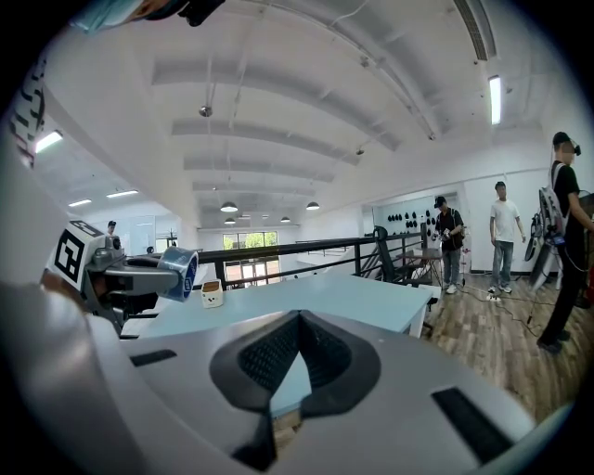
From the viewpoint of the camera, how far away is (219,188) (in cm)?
457.9

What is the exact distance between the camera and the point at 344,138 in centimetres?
332.2

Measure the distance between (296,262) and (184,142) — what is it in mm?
6533

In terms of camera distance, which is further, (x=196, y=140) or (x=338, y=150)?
(x=338, y=150)

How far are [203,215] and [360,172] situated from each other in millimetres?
6579

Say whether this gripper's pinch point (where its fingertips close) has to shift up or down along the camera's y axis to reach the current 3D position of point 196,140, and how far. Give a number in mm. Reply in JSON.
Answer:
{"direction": "up", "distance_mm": 2512}

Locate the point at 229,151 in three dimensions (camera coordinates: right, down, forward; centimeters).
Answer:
(-192.9, -242.5, 328.4)

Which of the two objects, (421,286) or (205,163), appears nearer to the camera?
(421,286)

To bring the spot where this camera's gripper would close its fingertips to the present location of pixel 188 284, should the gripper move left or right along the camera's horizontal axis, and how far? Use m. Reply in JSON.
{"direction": "left", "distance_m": 0.183}

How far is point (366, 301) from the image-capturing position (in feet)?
1.939

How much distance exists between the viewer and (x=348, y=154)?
13.280 feet

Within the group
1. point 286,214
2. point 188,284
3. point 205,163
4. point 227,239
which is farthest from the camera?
point 286,214

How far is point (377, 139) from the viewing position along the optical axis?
2.948 m

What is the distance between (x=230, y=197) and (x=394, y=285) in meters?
5.992

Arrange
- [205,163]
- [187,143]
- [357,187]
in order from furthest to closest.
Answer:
[357,187], [205,163], [187,143]

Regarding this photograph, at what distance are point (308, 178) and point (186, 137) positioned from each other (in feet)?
13.335

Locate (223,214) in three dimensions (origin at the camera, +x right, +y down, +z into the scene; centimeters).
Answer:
(-331.7, -106.2, 562.7)

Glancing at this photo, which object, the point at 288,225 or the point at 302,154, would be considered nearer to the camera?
the point at 302,154

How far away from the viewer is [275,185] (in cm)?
537.0

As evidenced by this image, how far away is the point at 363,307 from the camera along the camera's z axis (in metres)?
0.536

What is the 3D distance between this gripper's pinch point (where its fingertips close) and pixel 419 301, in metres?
0.668

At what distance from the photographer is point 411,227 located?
15.290ft

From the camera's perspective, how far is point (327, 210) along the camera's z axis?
6270 millimetres

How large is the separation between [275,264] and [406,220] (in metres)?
6.120

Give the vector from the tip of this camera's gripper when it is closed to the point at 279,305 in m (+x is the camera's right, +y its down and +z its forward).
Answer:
(-0.088, 0.271, 0.535)

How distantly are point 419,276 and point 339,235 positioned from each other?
14.385 ft

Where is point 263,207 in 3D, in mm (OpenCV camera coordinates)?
(-1613, -1415, 6045)
